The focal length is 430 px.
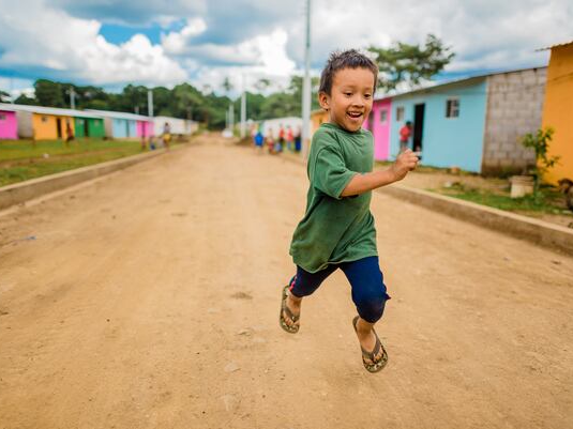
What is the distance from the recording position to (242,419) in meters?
2.06

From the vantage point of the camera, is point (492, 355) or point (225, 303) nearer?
point (492, 355)

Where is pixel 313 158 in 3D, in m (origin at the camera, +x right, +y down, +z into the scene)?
(0.13, -0.27, 2.13)

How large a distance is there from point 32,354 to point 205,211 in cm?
493

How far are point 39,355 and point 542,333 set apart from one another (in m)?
3.33

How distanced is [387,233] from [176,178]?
26.2ft

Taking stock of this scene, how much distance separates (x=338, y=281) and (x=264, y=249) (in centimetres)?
129

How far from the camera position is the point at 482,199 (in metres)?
8.45

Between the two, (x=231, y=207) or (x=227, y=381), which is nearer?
(x=227, y=381)

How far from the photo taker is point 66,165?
1347 centimetres

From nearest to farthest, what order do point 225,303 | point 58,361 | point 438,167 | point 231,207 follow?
point 58,361, point 225,303, point 231,207, point 438,167

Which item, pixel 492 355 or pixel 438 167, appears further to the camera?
pixel 438 167

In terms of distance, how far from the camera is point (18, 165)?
12.4m

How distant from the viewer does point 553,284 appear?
411cm

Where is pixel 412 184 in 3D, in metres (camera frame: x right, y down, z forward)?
(3.32, -0.79, 11.34)

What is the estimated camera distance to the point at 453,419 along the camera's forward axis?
2.10 metres

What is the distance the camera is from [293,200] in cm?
873

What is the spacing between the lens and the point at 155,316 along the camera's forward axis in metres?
3.20

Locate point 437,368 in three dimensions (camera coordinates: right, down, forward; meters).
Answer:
(0.90, 0.92, 2.57)

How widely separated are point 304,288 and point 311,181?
25.7 inches

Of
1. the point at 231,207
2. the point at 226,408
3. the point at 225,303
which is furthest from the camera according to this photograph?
the point at 231,207

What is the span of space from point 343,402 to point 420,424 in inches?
15.0

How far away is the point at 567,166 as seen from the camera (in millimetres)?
9626
